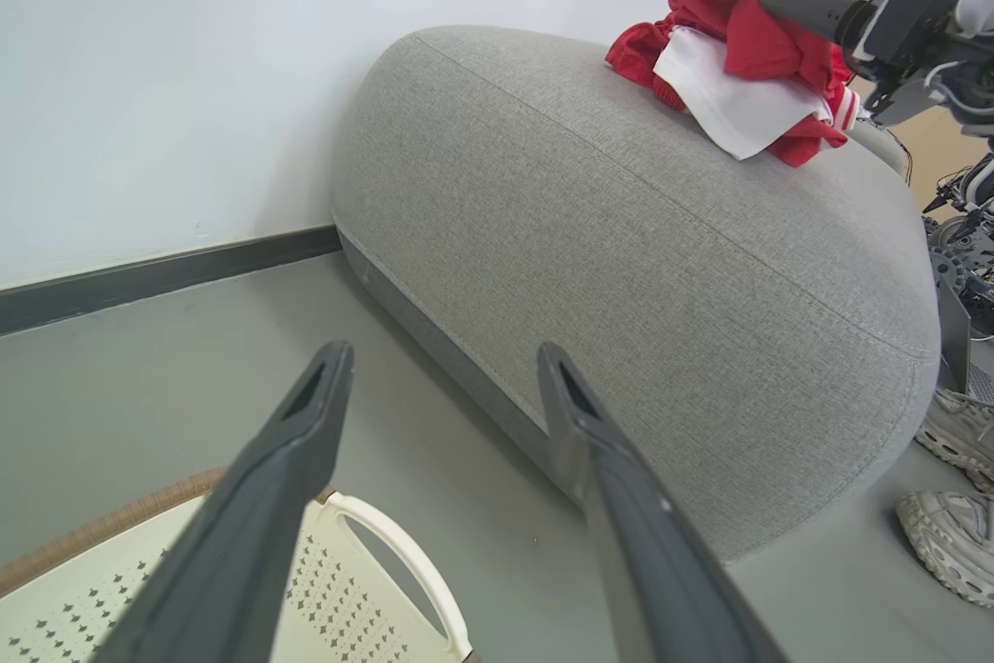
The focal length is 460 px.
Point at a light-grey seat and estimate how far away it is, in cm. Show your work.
Pixel: (546, 209)
Edge pixels: (344, 128), (920, 417)
Apparent size = √((920 − 344)² + (417 − 128)²) = 644 px
True size ≈ 52.1 cm
Distance = focal length × true size ÷ apparent size = 460 × 52.1 ÷ 644 = 37.2 cm
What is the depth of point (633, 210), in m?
0.326
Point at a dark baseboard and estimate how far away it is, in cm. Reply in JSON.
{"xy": [283, 250], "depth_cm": 59.8}
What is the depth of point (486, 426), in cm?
54.6
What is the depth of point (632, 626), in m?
0.062
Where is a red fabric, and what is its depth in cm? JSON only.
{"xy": [774, 50], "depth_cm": 31.8}
